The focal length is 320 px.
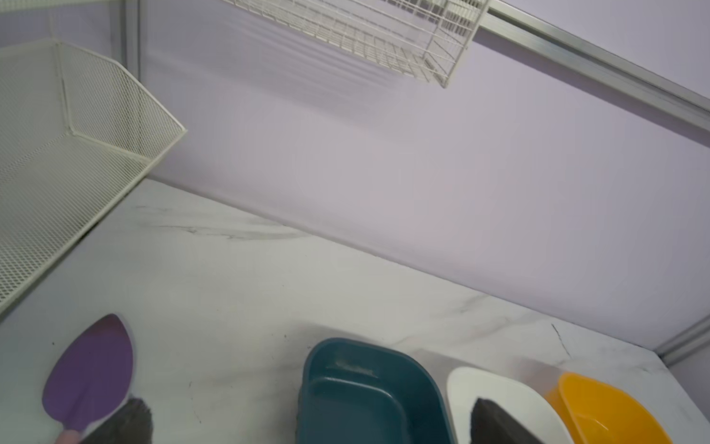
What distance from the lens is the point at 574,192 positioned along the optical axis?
0.595m

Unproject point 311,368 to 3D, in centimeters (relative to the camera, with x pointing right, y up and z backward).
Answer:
(-5.0, -15.4, -35.2)

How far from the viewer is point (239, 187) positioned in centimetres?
58.4

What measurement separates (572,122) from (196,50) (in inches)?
22.42

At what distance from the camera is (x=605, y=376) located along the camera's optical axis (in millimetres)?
643

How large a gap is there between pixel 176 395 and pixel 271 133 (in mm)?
384

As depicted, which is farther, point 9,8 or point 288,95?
point 288,95

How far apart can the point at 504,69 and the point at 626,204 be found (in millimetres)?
324

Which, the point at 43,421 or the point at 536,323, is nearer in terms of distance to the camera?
the point at 43,421

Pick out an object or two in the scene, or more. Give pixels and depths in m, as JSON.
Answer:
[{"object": "teal plastic tub", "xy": [359, 440], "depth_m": 0.354}]

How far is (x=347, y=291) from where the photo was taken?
527mm

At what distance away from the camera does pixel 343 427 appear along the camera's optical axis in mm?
357

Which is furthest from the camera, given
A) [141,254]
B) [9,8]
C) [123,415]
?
[141,254]

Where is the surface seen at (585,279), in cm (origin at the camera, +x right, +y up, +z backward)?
(45.4, -10.9, -70.2)

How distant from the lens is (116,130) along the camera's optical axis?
33.5cm

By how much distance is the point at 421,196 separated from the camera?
598 millimetres

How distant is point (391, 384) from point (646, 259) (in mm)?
577

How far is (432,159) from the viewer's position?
1.836ft
